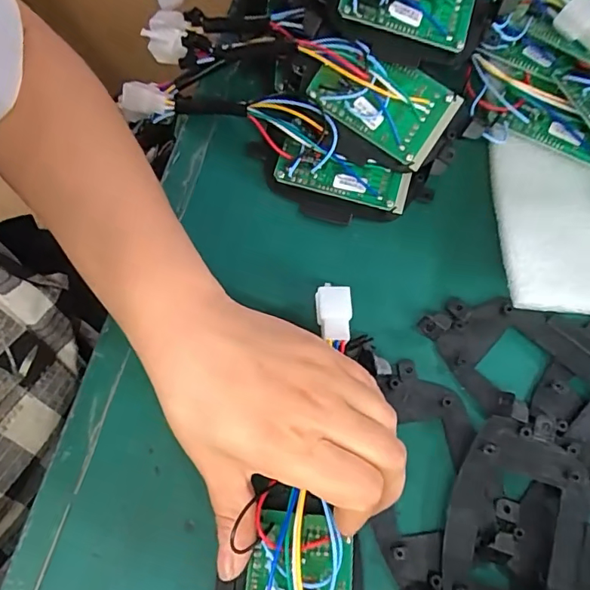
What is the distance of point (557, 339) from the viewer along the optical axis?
0.289m

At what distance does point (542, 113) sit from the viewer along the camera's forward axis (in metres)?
0.326

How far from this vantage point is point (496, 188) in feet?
1.014

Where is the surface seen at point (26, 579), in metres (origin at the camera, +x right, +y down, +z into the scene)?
(-0.131, 0.139, 0.236)

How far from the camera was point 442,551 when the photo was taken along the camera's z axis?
0.819ft

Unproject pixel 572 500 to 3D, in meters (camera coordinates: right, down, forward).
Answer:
(0.134, 0.100, 0.252)

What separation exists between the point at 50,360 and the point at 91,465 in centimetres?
10.0

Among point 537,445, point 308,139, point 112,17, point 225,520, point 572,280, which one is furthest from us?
point 112,17

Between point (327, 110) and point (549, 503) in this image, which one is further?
point (327, 110)

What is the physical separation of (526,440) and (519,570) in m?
0.062

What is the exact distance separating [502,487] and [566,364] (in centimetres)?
7.8

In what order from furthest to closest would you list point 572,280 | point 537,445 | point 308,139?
1. point 308,139
2. point 572,280
3. point 537,445

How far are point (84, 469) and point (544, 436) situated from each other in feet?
0.776

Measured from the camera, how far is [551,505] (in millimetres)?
261

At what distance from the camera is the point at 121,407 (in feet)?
0.885

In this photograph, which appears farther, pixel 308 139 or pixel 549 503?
pixel 308 139

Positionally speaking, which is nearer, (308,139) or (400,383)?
(400,383)

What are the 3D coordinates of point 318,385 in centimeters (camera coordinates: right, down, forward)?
(1.0, 4.1, 22.6)

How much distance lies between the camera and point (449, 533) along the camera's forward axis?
252mm

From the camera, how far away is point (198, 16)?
0.347m

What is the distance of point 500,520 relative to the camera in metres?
0.256

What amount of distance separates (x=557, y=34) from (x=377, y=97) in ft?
0.412

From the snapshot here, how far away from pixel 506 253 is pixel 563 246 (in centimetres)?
3.4
